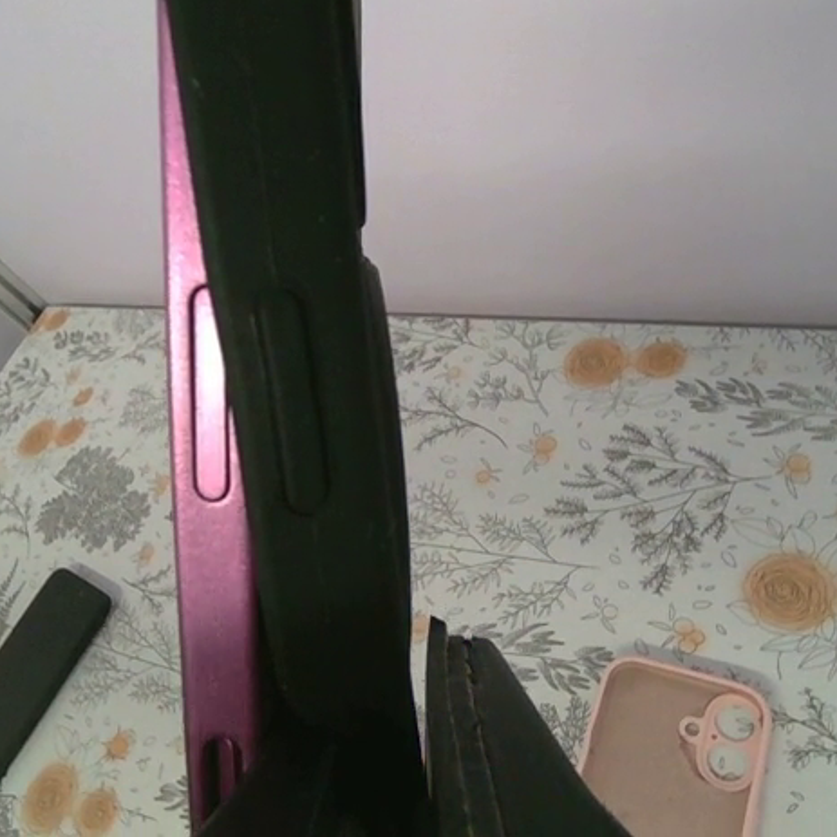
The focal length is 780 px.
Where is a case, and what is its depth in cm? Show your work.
Position in the image: (678, 734)
Endpoints: (587, 740), (764, 763)
Size in pixels = √((764 - 587)² + (763 - 740)²) = 178 px
Physical size ≈ 7.6 cm
Depth = focal length × physical size / size in pixels = 780 × 7.6 / 178 = 33.3 cm
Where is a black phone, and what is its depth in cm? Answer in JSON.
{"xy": [65, 613], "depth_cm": 54.7}
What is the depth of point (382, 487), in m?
0.062
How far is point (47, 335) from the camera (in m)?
0.790
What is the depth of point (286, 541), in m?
0.062
